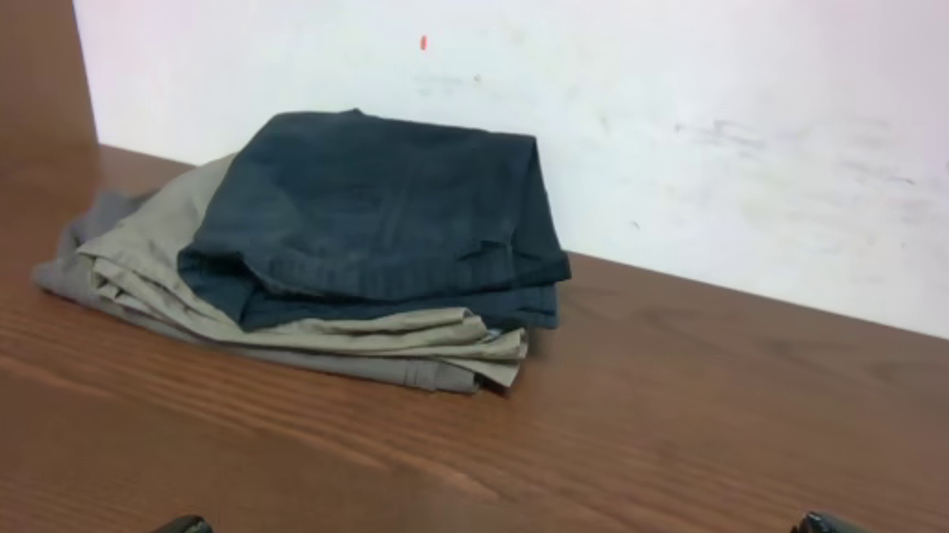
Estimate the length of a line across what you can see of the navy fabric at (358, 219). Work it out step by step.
Real size ≈ 24.5 cm
Endpoints: (202, 220), (550, 218)
Size in the image = sqrt((550 - 202)^2 + (220 - 218)^2) = 348 px
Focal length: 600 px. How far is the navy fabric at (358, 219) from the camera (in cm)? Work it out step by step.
Depth = focal length * real size / size in the image = 600 * 24.5 / 348 = 42.2 cm
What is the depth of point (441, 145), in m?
0.501
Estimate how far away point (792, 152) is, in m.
0.527
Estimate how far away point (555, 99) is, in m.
0.540
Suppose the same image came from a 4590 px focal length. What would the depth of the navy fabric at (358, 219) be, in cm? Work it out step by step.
Depth = focal length * real size / size in the image = 4590 * 24.5 / 348 = 323.1 cm
